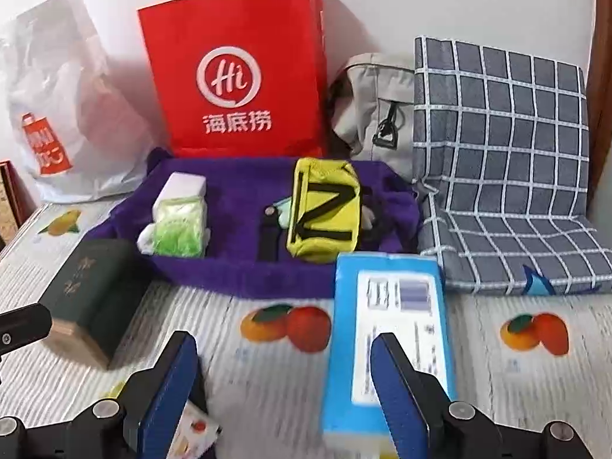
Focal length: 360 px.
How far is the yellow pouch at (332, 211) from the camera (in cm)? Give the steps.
Physical size: about 7.2 cm
Edges: (290, 207), (360, 214)
Apparent size = sqrt((360 - 290)^2 + (214 - 207)^2) = 70 px
Depth = focal length * physical size / apparent size = 360 * 7.2 / 70 = 37.0 cm
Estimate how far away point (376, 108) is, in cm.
44.0
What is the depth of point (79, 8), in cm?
34.3
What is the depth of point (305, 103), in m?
0.43
